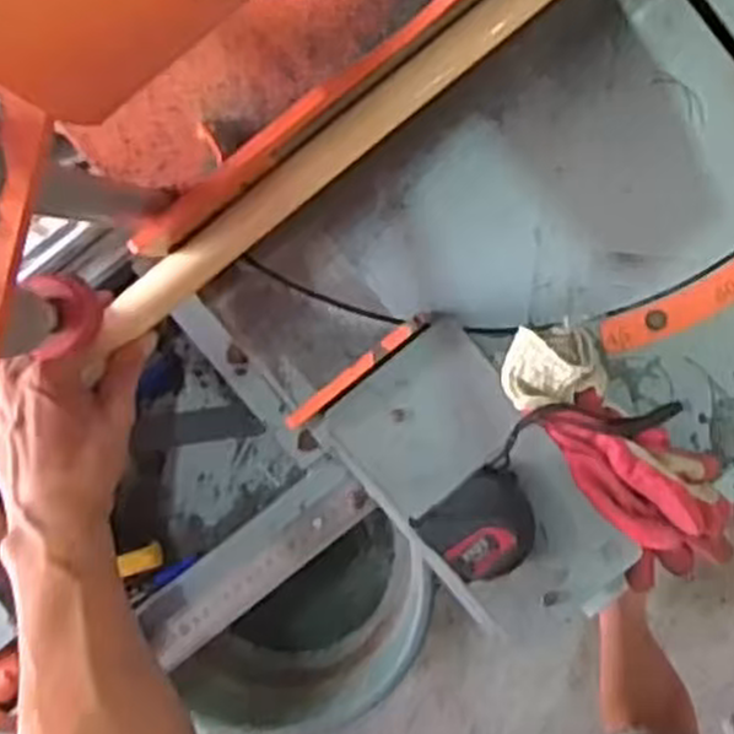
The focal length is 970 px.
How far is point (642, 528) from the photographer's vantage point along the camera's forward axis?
604 mm

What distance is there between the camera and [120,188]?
1.939ft

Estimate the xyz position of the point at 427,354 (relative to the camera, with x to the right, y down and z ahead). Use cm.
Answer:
(4.0, -0.8, 60.7)

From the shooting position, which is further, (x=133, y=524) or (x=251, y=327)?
(x=133, y=524)

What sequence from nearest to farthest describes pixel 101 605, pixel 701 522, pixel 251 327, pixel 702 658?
pixel 101 605
pixel 701 522
pixel 251 327
pixel 702 658

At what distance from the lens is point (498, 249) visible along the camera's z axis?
24.84 inches

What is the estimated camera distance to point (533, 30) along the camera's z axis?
0.612 m

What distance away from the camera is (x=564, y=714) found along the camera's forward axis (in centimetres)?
141.1

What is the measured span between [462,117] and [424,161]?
0.038 m

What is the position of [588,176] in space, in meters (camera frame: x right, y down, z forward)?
(0.147, -0.127, 0.621)

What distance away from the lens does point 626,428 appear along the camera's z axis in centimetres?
61.6

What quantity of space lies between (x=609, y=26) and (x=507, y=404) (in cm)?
25.5

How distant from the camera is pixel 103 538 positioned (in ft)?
1.932

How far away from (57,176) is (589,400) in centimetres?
33.8

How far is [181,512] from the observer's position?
31.33 inches

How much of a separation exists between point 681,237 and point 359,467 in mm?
262

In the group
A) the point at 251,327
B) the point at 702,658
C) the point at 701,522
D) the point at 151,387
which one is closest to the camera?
the point at 701,522

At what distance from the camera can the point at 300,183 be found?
638mm

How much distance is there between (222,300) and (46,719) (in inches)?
10.93

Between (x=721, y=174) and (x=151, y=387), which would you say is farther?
(x=151, y=387)

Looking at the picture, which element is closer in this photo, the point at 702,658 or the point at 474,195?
the point at 474,195

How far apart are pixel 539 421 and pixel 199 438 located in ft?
0.999

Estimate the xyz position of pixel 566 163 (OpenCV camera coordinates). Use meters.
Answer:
(0.132, -0.134, 0.622)
